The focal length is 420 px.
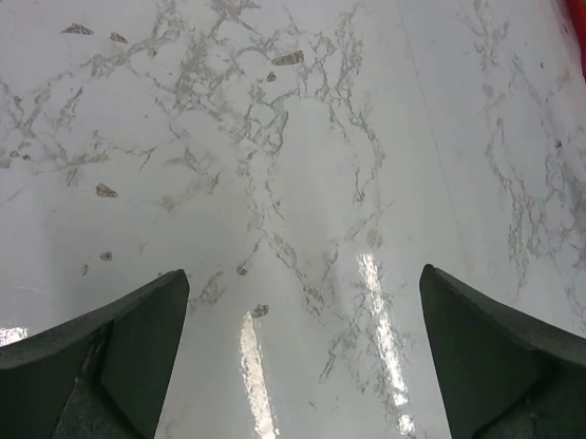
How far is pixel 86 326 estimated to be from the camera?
0.304ft

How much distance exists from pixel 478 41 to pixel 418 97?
0.356 feet

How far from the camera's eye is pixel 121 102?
22.9 centimetres

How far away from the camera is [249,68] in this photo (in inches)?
10.50

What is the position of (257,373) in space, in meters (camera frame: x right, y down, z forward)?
(-0.020, 0.084, 0.226)

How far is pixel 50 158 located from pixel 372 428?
23.4 cm

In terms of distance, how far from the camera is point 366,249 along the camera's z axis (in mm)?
273

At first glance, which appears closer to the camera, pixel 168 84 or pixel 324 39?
pixel 168 84

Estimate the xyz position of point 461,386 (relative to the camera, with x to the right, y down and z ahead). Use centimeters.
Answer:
(4.5, 4.5, 10.8)

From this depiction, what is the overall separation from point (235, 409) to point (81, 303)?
95 millimetres

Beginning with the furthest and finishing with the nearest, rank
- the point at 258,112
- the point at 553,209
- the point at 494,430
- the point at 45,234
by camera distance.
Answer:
the point at 553,209 > the point at 258,112 > the point at 45,234 > the point at 494,430

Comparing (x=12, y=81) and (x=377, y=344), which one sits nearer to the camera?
(x=12, y=81)

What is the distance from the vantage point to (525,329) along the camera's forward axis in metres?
0.087

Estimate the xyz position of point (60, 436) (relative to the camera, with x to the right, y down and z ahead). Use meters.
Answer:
(-0.041, 0.039, 0.073)

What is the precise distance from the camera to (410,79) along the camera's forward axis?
32.4 cm

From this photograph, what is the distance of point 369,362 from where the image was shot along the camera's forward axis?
0.255m

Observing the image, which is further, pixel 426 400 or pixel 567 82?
pixel 567 82

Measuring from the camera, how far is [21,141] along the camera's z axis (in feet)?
0.672

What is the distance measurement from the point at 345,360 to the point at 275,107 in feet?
0.542

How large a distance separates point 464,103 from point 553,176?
119 mm

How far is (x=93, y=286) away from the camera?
203mm

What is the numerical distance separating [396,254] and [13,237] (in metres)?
0.220

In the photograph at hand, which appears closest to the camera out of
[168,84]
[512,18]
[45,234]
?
[45,234]
